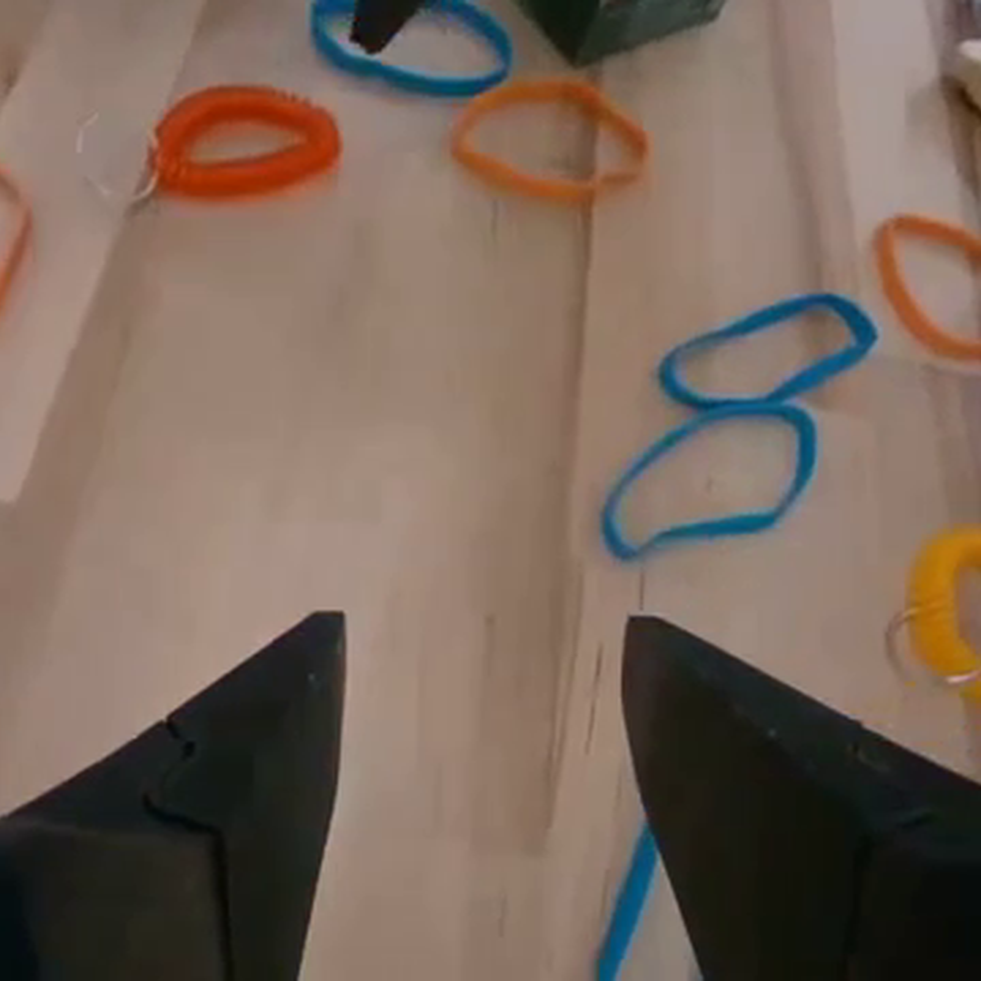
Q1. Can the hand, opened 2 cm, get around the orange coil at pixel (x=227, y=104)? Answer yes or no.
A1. no

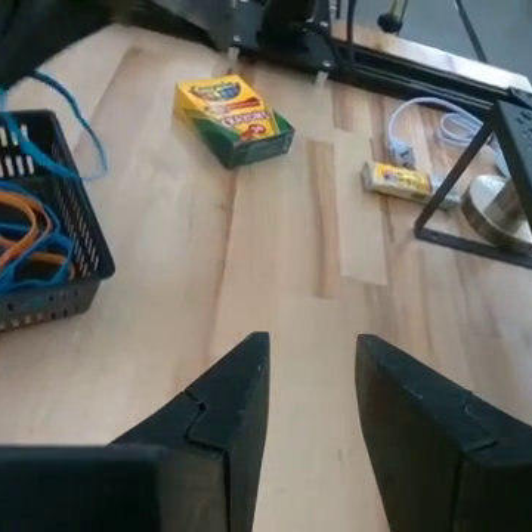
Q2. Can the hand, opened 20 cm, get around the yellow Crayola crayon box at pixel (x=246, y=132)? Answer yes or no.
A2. yes

